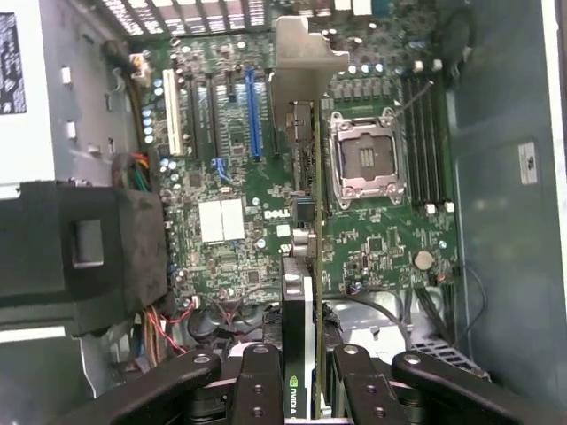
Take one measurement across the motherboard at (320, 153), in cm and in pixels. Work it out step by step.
Real size ≈ 30.6 cm
Opposite edges: (159, 172), (448, 139)
Size in the image = √((448 − 159)² + (172 − 139)²) = 291 px
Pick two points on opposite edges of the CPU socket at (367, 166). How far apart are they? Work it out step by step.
Real size ≈ 8.3 cm
Opposite edges: (363, 119), (370, 197)
Size in the image = √((370 − 363)² + (197 − 119)²) = 78 px
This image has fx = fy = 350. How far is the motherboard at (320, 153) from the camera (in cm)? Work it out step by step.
Depth = focal length × real size / size in the image = 350 × 30.6 / 291 = 36.8 cm
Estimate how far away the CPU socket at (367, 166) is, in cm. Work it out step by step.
Depth = focal length × real size / size in the image = 350 × 8.3 / 78 = 37.2 cm
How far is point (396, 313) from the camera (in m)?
0.388
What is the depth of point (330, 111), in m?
0.367
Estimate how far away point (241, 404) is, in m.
0.077
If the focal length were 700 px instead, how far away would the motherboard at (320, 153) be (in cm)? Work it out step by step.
Depth = focal length × real size / size in the image = 700 × 30.6 / 291 = 73.6 cm
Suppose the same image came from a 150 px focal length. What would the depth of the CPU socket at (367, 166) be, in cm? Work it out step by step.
Depth = focal length × real size / size in the image = 150 × 8.3 / 78 = 16.0 cm
